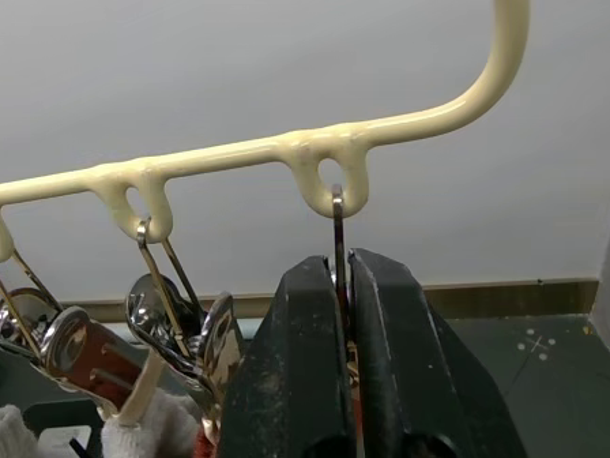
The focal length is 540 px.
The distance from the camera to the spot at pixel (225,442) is 0.063 meters.
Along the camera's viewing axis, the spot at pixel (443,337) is 0.074 meters out.
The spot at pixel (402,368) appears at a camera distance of 0.067 meters.
